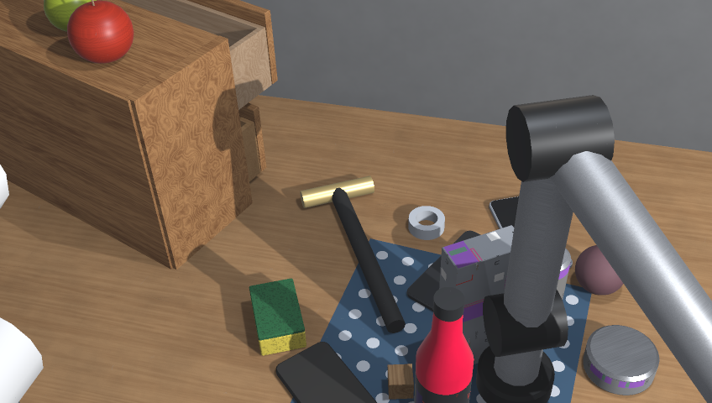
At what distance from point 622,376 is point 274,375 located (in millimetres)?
415

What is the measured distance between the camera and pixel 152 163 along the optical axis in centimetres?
102.6

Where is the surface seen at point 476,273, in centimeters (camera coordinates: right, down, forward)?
(13.2, 7.9, 89.9)

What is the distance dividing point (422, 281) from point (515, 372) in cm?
21.7

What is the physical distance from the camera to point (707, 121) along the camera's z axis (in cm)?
131.8

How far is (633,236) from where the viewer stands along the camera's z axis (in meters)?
0.694

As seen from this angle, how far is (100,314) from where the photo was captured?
43.03 inches

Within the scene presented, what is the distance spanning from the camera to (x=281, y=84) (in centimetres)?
148.4

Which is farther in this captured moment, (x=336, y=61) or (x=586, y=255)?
(x=336, y=61)

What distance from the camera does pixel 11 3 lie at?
1147mm

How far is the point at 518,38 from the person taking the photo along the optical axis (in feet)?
4.282

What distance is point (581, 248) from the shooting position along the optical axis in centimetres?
116.0

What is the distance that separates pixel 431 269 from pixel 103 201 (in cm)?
46.8

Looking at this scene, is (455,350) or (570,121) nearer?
(570,121)

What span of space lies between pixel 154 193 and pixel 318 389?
32.8cm

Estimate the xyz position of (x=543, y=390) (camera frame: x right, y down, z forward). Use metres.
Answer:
(0.216, 0.218, 0.943)

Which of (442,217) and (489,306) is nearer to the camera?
(489,306)
